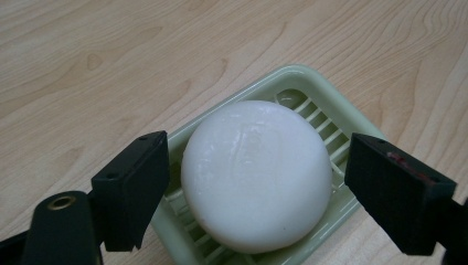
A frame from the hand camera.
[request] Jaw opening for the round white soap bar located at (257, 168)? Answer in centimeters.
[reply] 6.2 cm
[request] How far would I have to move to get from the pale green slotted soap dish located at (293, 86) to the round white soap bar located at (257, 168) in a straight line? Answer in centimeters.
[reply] 7.2 cm
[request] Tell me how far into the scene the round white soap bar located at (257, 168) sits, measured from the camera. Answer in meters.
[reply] 0.096 m
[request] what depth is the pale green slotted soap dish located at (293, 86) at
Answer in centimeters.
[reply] 14.8 cm
